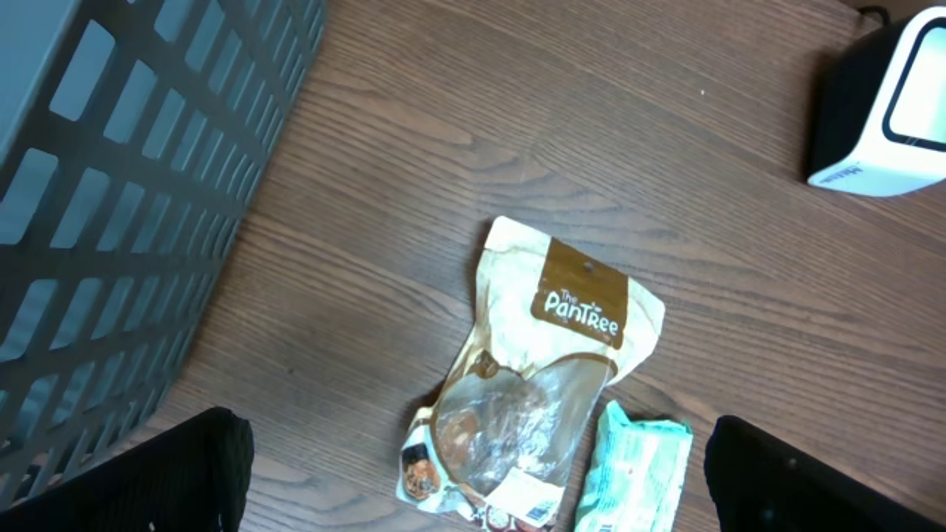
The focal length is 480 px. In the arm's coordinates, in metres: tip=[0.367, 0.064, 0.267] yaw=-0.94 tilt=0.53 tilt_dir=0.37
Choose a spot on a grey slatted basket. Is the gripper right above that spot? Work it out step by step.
Grey slatted basket: at (150, 86)
Spot straight below the gripper: (420, 329)
Offset right in the image ~ -0.101 m
Offset up in the image ~ 0.099 m
Image right, in the arm's axes = (cos(yaw), sin(yaw)) = (cos(-0.94), sin(-0.94)) = (0.590, -0.808)
Image up, in the arm's axes = (-sin(yaw), cos(yaw)) = (0.808, 0.590)
Move = offset right * image right + offset up * image up = -0.101 * (0.590, -0.808) + 0.099 * (0.808, 0.590) = (0.020, 0.140) m
Goal = tip + move = (0.367, 0.064) + (0.020, 0.140) = (0.387, 0.204) m
Length of the move = sqrt(0.020**2 + 0.140**2) = 0.141 m
Lined up (within 0.02 m)? 0.141 >= 0.02, so no
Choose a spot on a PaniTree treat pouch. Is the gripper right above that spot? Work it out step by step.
PaniTree treat pouch: at (569, 319)
Spot straight below the gripper: (420, 329)
Offset right in the image ~ 0.101 m
Offset up in the image ~ 0.011 m
Image right, in the arm's axes = (cos(yaw), sin(yaw)) = (cos(-0.94), sin(-0.94)) = (0.590, -0.808)
Image up, in the arm's axes = (-sin(yaw), cos(yaw)) = (0.808, 0.590)
Move = offset right * image right + offset up * image up = 0.101 * (0.590, -0.808) + 0.011 * (0.808, 0.590) = (0.068, -0.075) m
Goal = tip + move = (0.367, 0.064) + (0.068, -0.075) = (0.435, -0.011) m
Length of the move = sqrt(0.068**2 + (-0.075)**2) = 0.101 m
Lined up (within 0.02 m)? 0.101 >= 0.02, so no
